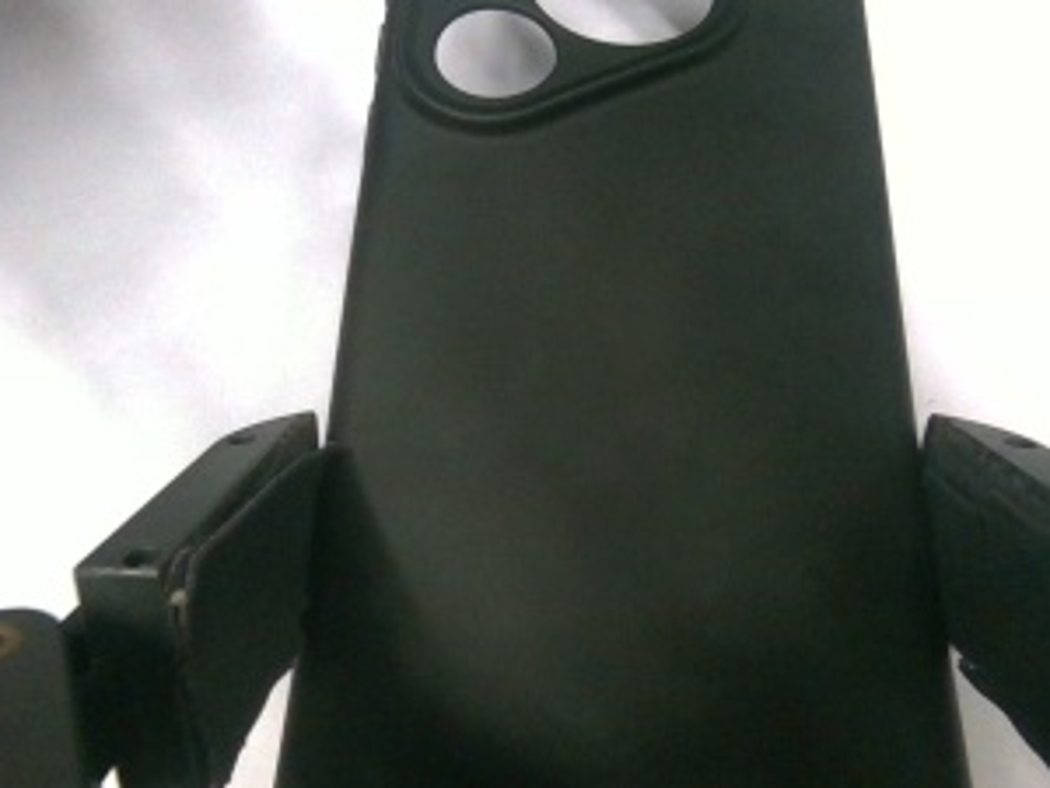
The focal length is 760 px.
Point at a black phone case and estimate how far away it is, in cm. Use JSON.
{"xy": [624, 656], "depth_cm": 8.6}
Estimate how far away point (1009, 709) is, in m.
0.076
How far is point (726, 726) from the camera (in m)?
0.084
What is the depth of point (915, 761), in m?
0.081
